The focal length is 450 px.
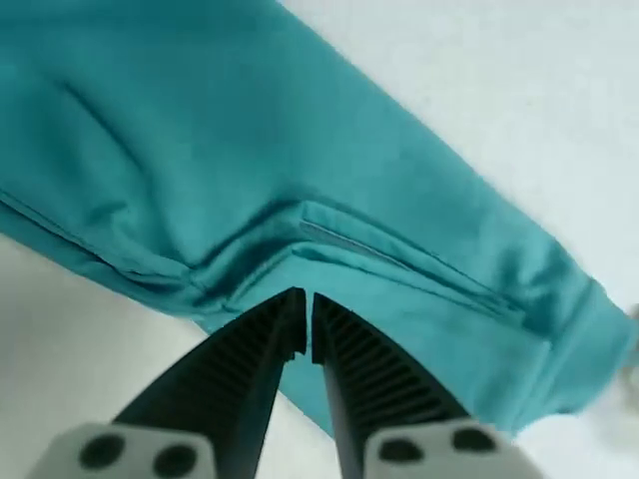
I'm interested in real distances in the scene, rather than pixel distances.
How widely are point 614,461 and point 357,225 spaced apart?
16.8 cm

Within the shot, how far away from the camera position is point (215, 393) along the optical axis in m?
0.089

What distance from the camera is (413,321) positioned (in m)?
0.197

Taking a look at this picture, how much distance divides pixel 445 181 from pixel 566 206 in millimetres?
56

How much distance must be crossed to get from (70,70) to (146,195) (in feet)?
0.178

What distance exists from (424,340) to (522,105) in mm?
110

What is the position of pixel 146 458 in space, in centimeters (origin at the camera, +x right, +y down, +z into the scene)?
(-2.8, 3.3, 6.9)

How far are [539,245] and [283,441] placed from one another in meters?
0.140

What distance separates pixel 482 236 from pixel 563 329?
5.4 cm

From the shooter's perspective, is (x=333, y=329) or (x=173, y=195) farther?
(x=173, y=195)

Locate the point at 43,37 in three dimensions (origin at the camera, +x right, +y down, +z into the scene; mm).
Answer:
(-108, -77, 170)

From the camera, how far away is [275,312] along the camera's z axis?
120mm

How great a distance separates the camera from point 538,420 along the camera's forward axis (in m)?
0.205

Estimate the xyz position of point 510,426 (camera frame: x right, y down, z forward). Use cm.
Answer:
(8.0, 8.3, 20.0)

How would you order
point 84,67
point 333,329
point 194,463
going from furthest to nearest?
point 84,67 → point 333,329 → point 194,463

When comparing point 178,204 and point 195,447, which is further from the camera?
point 178,204

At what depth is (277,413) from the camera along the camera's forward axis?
193mm

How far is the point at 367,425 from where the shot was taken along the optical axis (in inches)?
3.25

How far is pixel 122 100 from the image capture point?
17.5cm

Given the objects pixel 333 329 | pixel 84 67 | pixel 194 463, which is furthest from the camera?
pixel 84 67

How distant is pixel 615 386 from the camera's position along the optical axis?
0.209 m

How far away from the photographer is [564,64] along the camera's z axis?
19.5cm

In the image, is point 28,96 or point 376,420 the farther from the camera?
point 28,96
